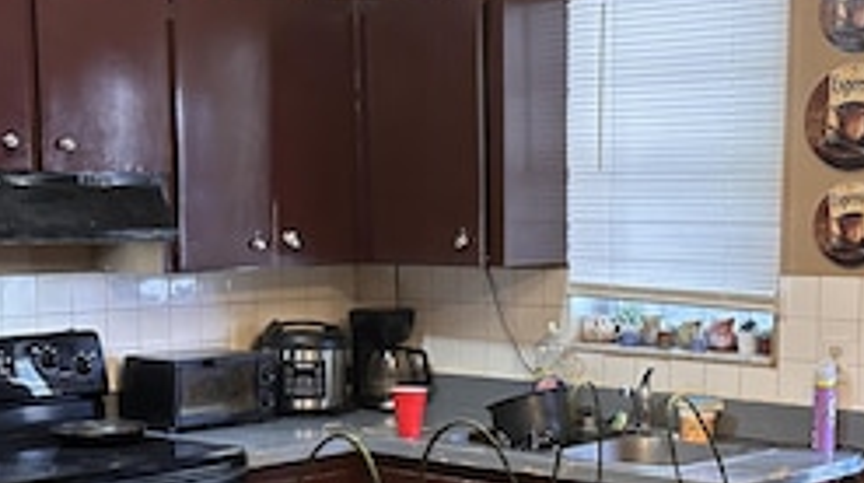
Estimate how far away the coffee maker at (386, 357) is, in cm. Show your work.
Edge pixels: (387, 306), (387, 410)
Real span ≈ 31.6 cm
Apparent span = 410 − 306 = 104 px
Focal length ≈ 1530 px
Distance = focal length × real span ÷ apparent span = 1530 × 31.6 ÷ 104 = 464.9 cm
